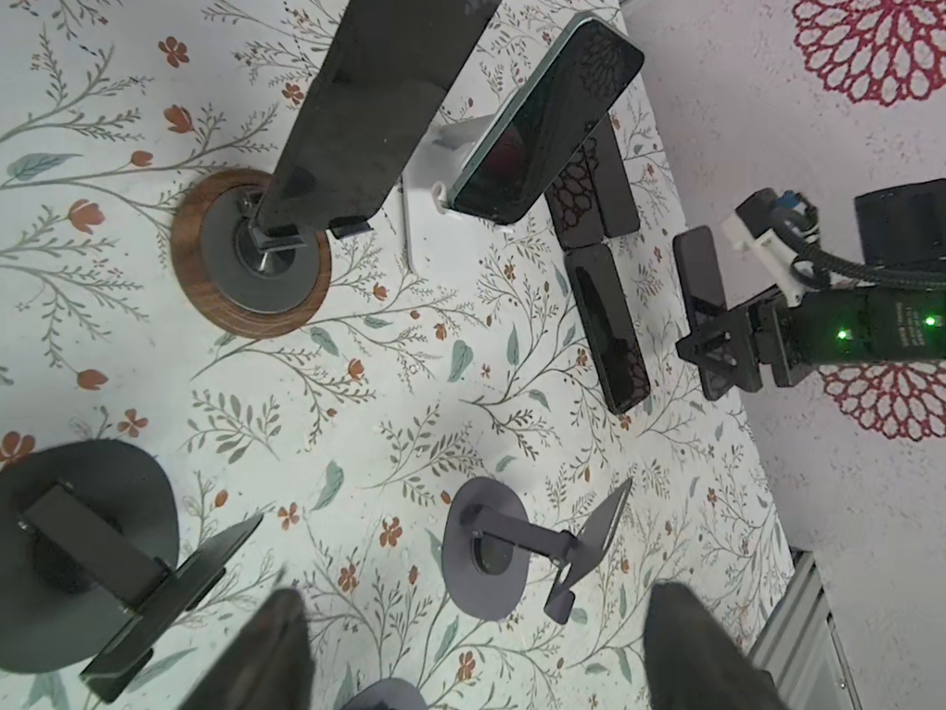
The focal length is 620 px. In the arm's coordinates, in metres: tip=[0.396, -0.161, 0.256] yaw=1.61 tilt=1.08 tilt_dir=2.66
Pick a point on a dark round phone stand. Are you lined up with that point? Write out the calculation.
Dark round phone stand: pixel (71, 587)
Where the gripper would land, going straight down: (96, 581)
Offset right in the image ≈ 0.002 m
Offset up in the image ≈ -0.003 m
Image right, in the arm's axes = (cos(yaw), sin(yaw)) = (cos(1.61), sin(1.61)) = (-0.039, 0.999)
Image up, in the arm's axes = (-sin(yaw), cos(yaw)) = (-0.999, -0.039)
Move = offset right * image right + offset up * image up = 0.002 * (-0.039, 0.999) + (-0.003) * (-0.999, -0.039) = (0.003, 0.002) m
Goal = tip + move = (0.396, -0.161) + (0.003, 0.002) = (0.399, -0.159) m
Length of the move = sqrt(0.003^2 + 0.002^2) = 0.004 m
Lined up (within 0.02 m)? 0.004 < 0.02, so yes
